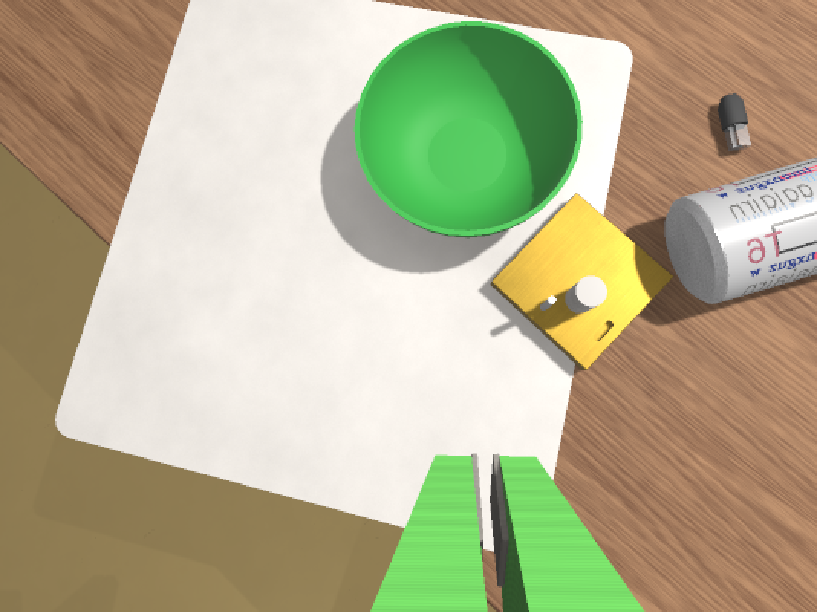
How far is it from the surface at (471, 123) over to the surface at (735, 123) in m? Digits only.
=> 0.172
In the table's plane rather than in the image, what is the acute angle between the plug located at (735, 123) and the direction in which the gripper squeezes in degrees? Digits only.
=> 83
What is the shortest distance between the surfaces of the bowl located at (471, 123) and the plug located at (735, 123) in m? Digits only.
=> 0.108
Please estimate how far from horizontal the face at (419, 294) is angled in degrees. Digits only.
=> 0
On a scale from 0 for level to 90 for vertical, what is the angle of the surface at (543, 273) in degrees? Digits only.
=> 0
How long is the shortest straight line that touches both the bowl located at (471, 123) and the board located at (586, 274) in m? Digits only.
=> 0.017
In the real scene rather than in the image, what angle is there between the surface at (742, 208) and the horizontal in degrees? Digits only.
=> 22
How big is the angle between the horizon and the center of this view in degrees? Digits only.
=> 81
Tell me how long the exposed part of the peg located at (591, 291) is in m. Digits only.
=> 0.037
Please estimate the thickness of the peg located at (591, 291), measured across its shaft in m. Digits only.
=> 0.018
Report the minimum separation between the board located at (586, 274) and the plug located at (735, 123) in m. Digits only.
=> 0.093
